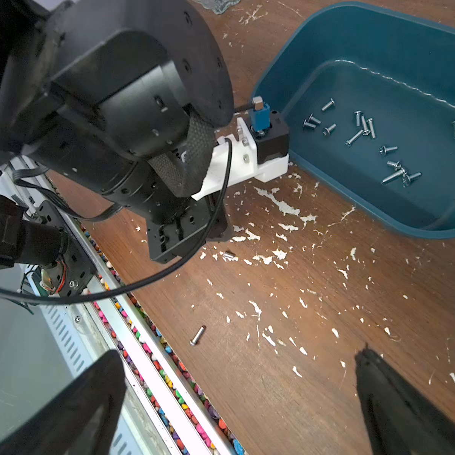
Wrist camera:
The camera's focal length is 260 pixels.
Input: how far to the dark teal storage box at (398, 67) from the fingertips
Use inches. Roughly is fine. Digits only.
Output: 13
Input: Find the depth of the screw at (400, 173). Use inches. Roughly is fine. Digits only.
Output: 11
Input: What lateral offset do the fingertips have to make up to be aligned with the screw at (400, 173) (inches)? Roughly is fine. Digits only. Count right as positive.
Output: 7
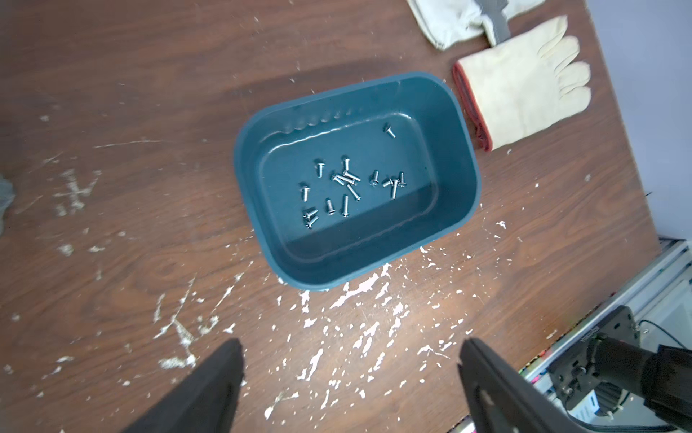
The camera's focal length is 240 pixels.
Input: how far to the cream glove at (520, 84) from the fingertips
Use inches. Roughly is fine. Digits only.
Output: 17
